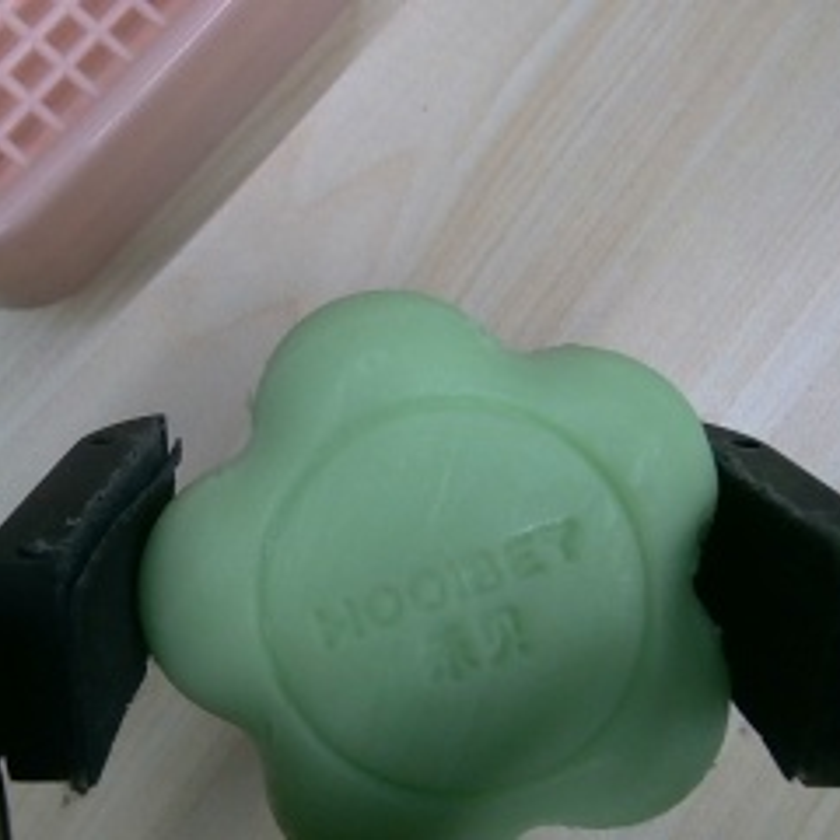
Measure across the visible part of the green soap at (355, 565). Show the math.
Real size ≈ 5.8 cm
Endpoints: (145, 565), (694, 565)
Size in pixels = 694 − 145 = 549 px
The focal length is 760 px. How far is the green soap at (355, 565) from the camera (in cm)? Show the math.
Distance from the camera = focal length × real size ÷ size in pixels = 760 × 5.8 ÷ 549 = 8.0 cm
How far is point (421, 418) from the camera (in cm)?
7.5
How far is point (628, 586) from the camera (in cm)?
7.6
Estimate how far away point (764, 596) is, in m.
0.08
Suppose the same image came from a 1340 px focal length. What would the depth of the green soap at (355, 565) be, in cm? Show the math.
Distance from the camera = focal length × real size ÷ size in pixels = 1340 × 5.8 ÷ 549 = 14.2 cm
